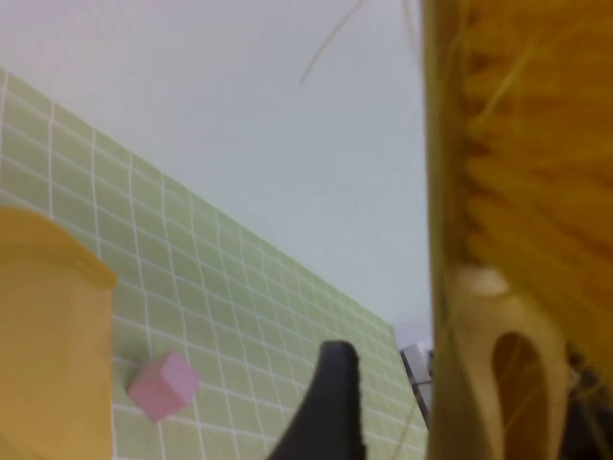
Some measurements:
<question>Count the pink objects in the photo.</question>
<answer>There is one pink object.</answer>
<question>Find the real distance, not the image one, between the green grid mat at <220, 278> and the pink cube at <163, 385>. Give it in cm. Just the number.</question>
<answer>23.3</answer>
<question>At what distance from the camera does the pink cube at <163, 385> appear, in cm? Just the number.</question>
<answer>43.9</answer>
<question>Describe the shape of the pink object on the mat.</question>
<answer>The pink object is a cube.</answer>
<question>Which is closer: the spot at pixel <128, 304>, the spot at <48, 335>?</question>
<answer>spot at <48, 335></answer>
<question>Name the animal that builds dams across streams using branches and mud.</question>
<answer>Beaver</answer>
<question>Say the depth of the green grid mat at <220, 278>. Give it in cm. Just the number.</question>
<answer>66.2</answer>
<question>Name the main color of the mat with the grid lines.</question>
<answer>Green</answer>
